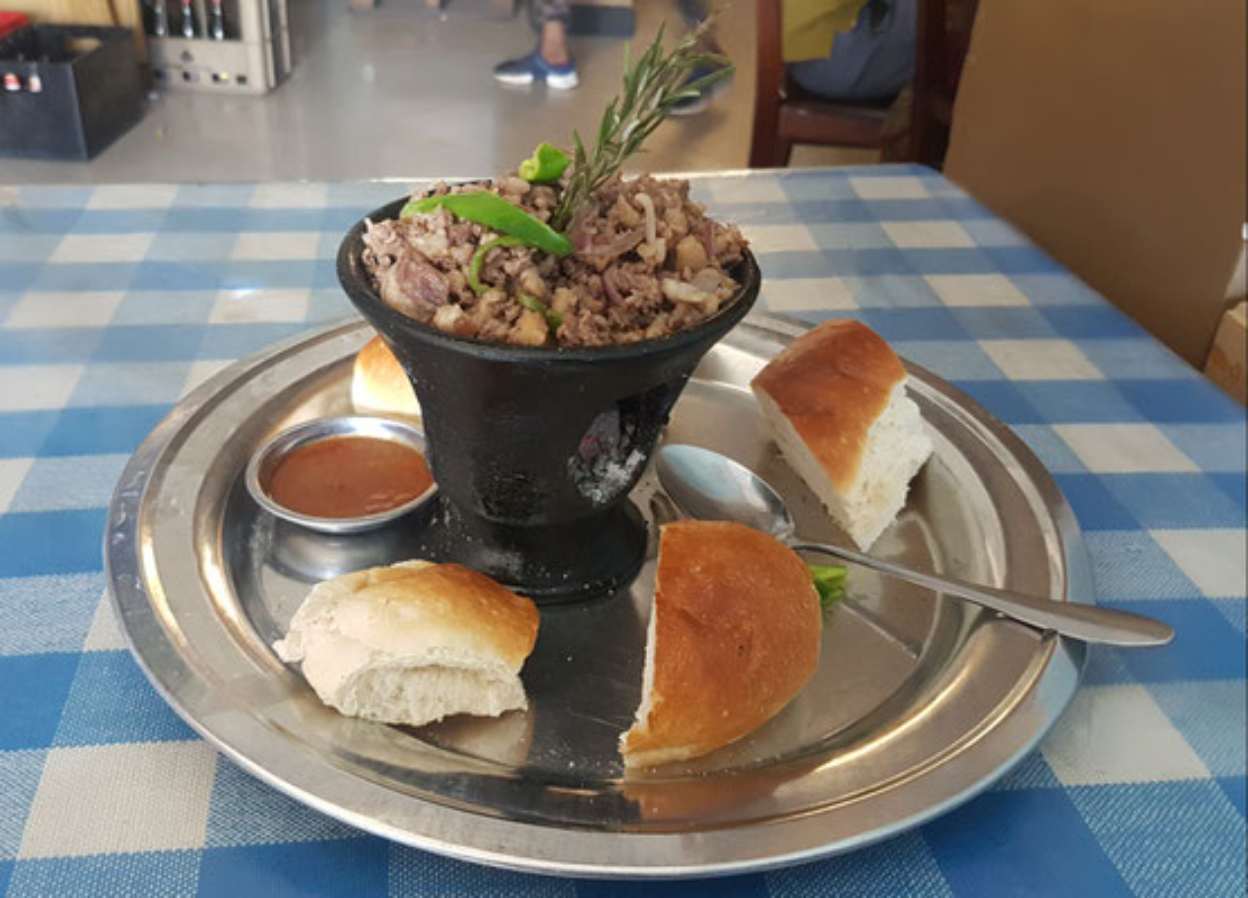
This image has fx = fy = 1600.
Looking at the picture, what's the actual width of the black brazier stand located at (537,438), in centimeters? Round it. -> I'd put it at 15 cm.
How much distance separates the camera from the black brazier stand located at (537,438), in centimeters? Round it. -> 56 cm, roughly.
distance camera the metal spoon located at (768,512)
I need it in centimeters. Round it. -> Around 66 cm.
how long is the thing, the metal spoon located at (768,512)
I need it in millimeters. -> Maybe 222 mm.
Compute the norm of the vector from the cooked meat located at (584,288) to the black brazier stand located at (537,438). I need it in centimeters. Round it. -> My estimate is 6 cm.
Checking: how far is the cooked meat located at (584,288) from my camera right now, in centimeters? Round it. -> Depth: 55 cm.
